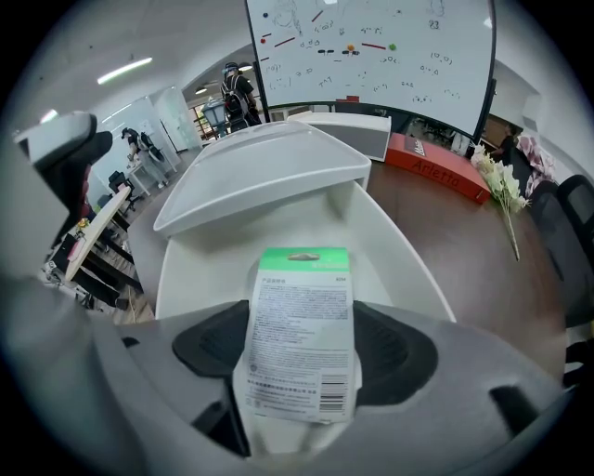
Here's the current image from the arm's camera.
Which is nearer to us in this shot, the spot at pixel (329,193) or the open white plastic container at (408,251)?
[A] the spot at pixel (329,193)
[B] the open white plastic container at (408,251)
[B] the open white plastic container at (408,251)
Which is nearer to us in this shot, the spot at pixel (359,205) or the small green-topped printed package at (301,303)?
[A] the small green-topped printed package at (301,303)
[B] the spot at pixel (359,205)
[A] the small green-topped printed package at (301,303)
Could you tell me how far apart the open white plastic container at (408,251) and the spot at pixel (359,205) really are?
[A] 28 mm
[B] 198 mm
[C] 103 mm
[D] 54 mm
[D] 54 mm
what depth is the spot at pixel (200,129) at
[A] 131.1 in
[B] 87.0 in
[A] 131.1 in
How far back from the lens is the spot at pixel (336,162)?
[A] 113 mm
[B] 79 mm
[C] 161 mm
[A] 113 mm
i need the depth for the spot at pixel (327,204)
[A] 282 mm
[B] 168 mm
[B] 168 mm
